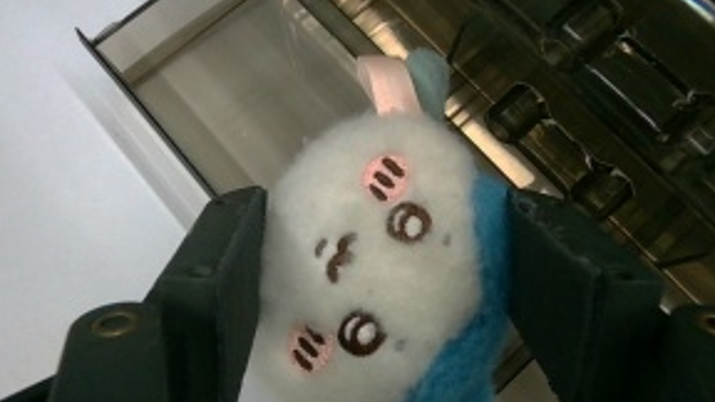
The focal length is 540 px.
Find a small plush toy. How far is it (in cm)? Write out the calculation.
Position in the image: (383, 326)
Opposite edges: (267, 233), (507, 256)
Size in the image = sqrt((507 - 267)^2 + (256 - 233)^2) = 241 px
True size: about 4.0 cm
Distance = focal length * true size / size in the image = 540 * 4.0 / 241 = 9.0 cm
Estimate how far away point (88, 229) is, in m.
0.167
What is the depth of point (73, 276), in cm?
16.3
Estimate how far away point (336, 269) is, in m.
0.088
